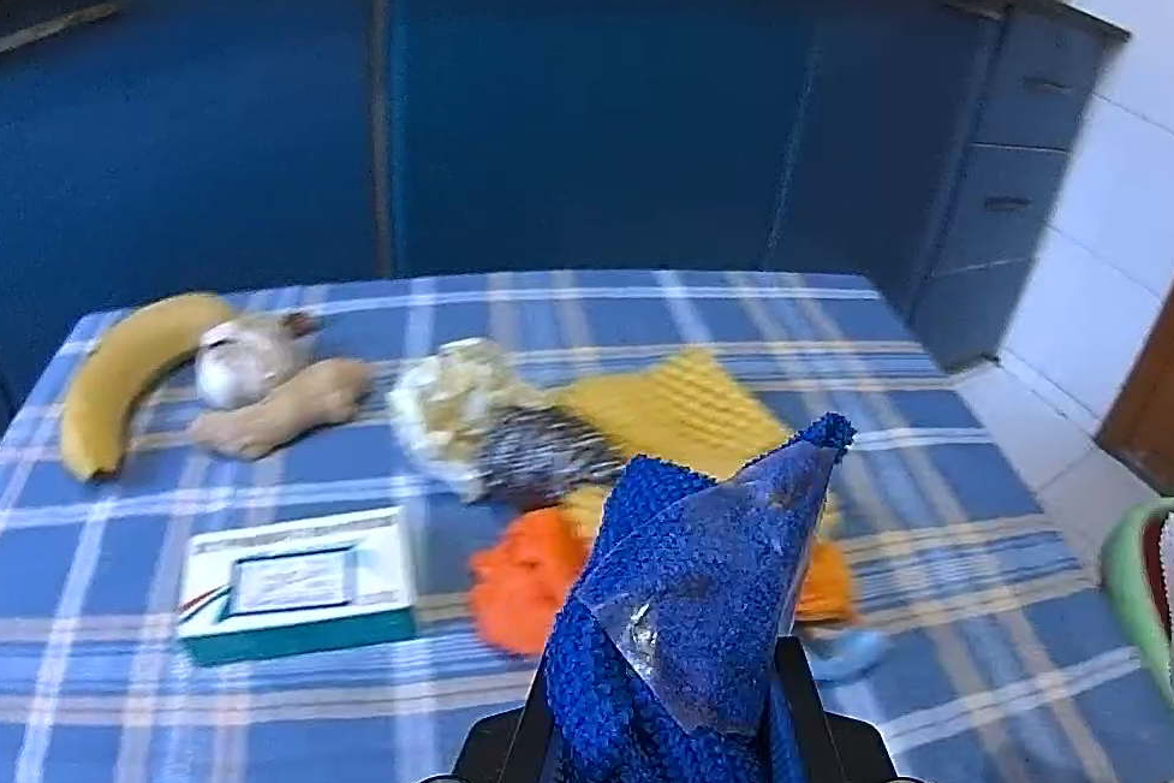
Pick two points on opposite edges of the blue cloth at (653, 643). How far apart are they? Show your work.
Actual size: about 3.2 cm
Edge pixels: (554, 624), (770, 667)
Apparent size = sqrt((770 - 554)^2 + (667 - 624)^2) = 220 px
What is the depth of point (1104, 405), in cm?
136.0
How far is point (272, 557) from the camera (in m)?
0.243
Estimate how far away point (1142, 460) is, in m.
1.310
